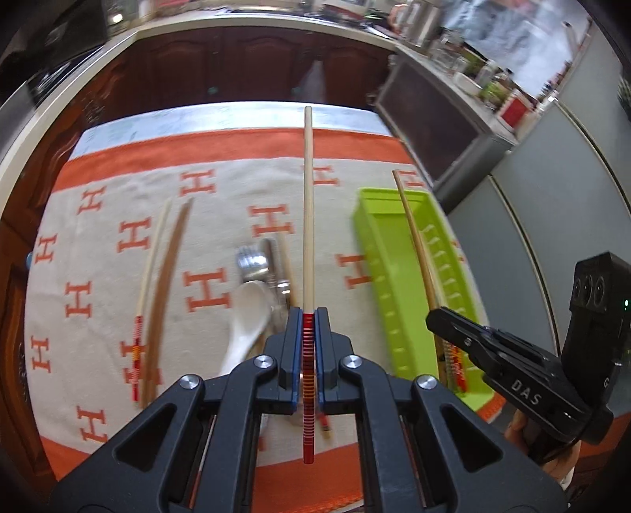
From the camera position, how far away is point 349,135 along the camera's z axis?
411mm

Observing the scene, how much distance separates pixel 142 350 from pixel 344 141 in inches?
16.90

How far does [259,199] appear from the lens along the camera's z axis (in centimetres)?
29.9

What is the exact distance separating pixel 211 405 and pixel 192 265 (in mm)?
203

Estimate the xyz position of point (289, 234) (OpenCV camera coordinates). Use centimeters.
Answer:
(-2.3, -1.6, 28.6)

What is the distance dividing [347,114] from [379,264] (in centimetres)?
36.4

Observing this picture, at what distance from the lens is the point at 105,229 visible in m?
0.229

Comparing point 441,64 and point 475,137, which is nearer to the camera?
point 475,137

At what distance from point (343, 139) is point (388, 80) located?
0.798 metres

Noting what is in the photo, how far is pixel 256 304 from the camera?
220mm

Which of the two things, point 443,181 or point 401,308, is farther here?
point 443,181

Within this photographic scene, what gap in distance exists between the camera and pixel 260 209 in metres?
0.293

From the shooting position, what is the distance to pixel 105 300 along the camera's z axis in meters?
0.195

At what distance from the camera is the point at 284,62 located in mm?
775

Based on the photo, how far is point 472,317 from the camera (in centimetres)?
24.1

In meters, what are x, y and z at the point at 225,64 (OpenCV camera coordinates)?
(-0.331, -0.725, 0.714)

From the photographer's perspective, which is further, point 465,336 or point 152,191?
point 152,191
